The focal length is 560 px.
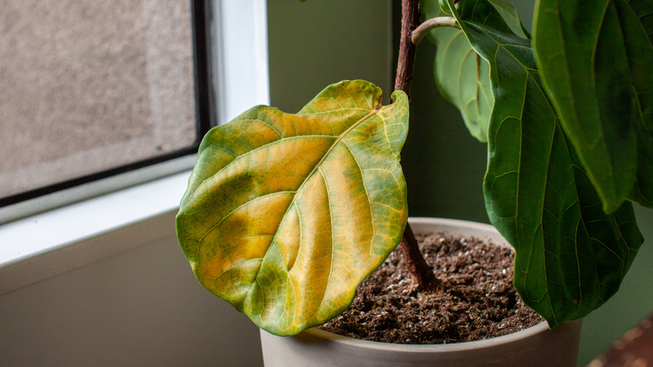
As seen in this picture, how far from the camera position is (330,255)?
0.55m

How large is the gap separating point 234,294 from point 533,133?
0.33m

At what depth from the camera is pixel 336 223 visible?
1.81ft

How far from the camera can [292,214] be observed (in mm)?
566

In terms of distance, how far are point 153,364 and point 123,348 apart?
66 millimetres

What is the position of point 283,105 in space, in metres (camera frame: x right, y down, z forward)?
(-0.08, -0.15, 1.03)

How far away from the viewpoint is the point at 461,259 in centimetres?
83

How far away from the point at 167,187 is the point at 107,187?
0.34ft

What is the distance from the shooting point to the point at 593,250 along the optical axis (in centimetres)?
58

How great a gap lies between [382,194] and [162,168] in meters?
0.64

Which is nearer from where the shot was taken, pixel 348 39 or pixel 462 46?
pixel 462 46

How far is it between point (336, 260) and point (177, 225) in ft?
0.54

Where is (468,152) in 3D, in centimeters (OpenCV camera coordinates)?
(31, -7, 122)

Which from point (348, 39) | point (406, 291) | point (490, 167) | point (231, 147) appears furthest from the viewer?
point (348, 39)

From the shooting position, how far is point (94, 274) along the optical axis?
0.82 meters

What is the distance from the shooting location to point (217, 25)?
1.05 metres

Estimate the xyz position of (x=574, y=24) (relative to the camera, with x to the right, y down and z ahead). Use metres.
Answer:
(0.17, -0.11, 0.38)

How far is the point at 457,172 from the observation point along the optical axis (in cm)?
126

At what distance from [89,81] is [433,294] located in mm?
731

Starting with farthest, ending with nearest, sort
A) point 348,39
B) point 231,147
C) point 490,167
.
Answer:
point 348,39, point 231,147, point 490,167

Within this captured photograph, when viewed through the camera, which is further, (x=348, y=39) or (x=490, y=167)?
(x=348, y=39)

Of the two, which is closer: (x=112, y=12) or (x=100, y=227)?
(x=100, y=227)

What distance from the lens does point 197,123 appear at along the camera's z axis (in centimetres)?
112
